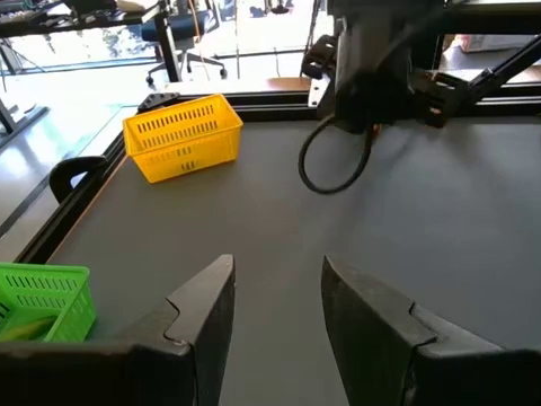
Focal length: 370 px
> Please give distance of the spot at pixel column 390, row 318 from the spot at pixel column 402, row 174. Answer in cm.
41.7cm
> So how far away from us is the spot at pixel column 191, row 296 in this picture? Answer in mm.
74mm
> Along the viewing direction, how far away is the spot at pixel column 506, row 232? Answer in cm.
37.3cm
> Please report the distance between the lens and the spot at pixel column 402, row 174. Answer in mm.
457mm
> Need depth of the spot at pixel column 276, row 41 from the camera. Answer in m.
3.126m
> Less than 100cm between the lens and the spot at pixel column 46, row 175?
no
